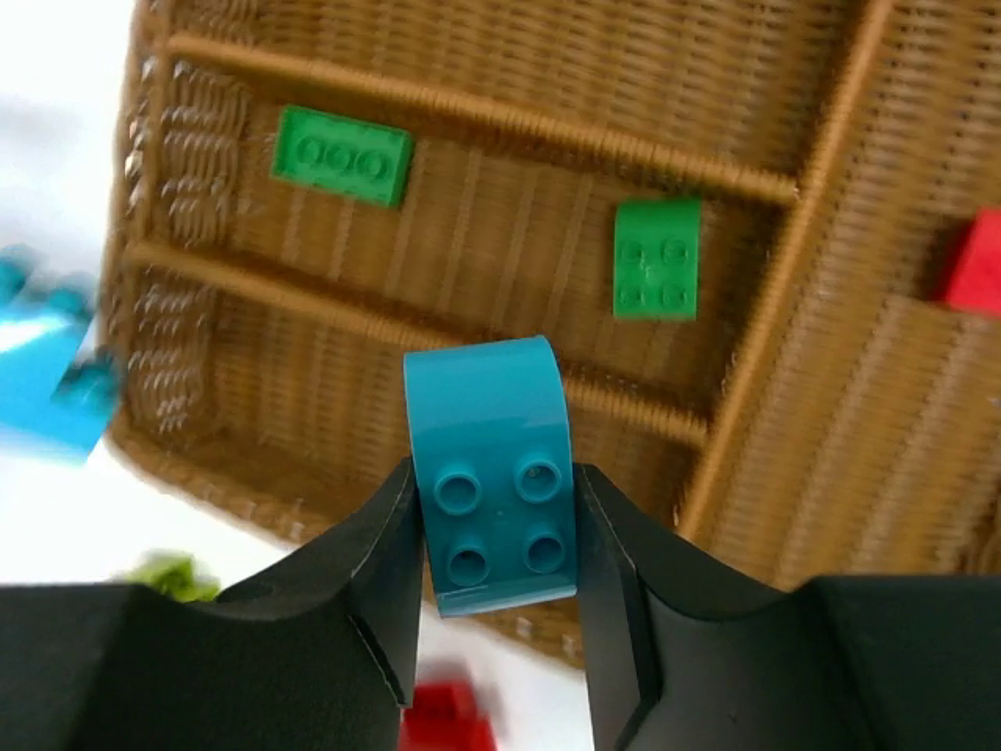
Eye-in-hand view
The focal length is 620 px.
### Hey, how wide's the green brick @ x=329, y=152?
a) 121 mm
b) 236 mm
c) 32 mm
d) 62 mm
c

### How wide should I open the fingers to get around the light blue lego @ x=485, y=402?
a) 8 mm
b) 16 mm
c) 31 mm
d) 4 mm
c

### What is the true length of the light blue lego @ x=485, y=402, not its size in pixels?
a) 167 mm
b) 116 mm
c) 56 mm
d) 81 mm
c

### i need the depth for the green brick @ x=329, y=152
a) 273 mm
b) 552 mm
a

